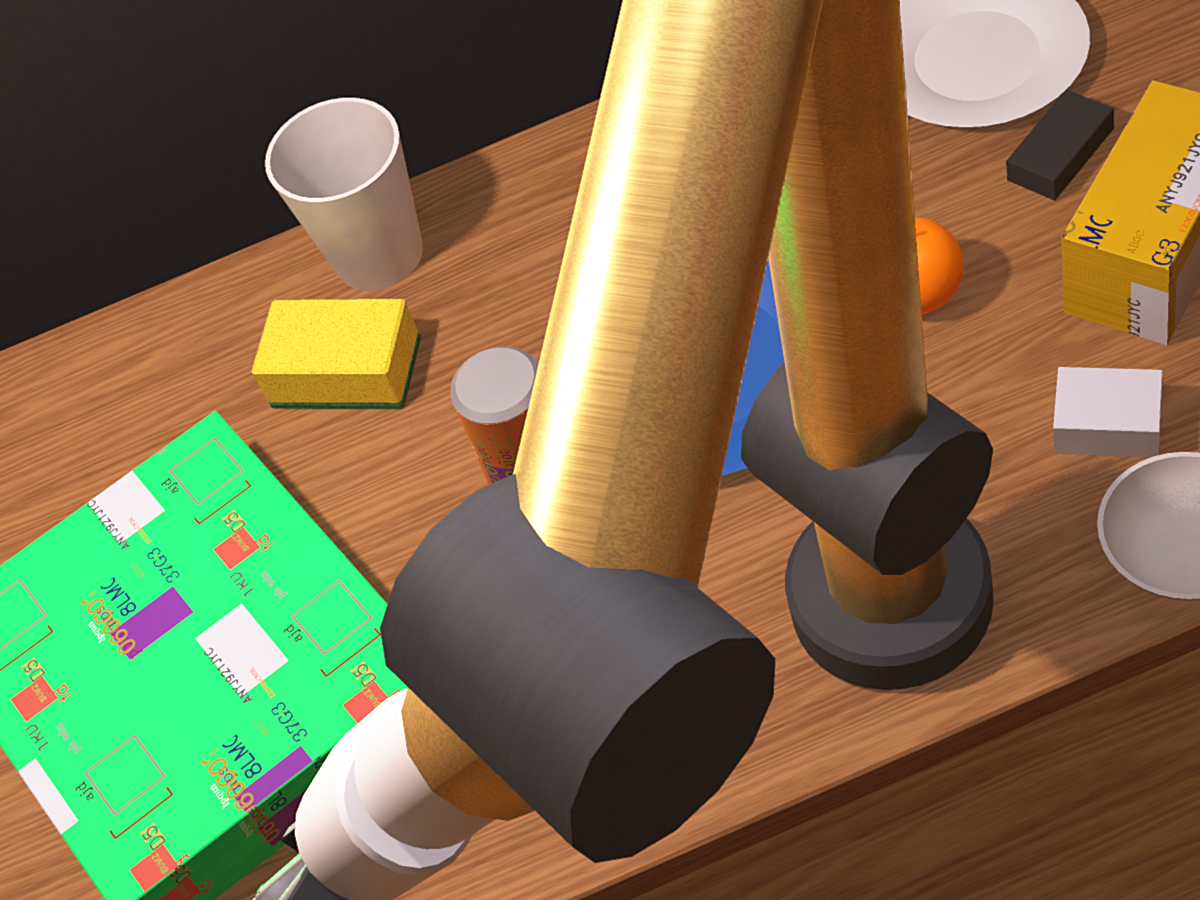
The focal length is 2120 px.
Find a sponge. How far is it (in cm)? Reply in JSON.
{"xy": [337, 354], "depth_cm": 133.6}
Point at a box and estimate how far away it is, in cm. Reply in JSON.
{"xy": [1060, 144], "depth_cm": 134.1}
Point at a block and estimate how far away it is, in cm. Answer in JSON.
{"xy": [1108, 412], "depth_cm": 121.3}
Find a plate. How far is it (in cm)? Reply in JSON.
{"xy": [989, 57], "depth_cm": 141.8}
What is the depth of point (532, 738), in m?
0.635
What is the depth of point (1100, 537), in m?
1.167
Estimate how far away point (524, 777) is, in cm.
64.4
